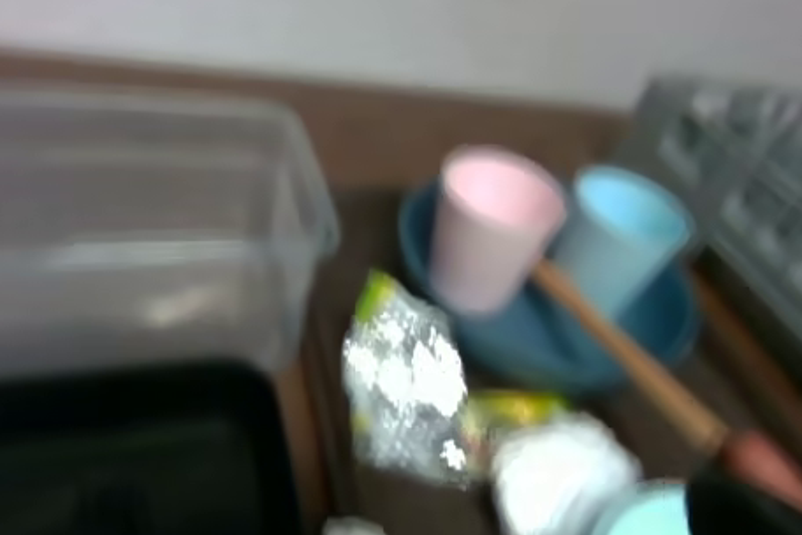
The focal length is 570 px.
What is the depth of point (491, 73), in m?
0.65
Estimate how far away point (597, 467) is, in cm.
28.5
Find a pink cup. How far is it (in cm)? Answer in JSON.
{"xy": [507, 241], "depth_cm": 32.4}
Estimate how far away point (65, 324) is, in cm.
24.6
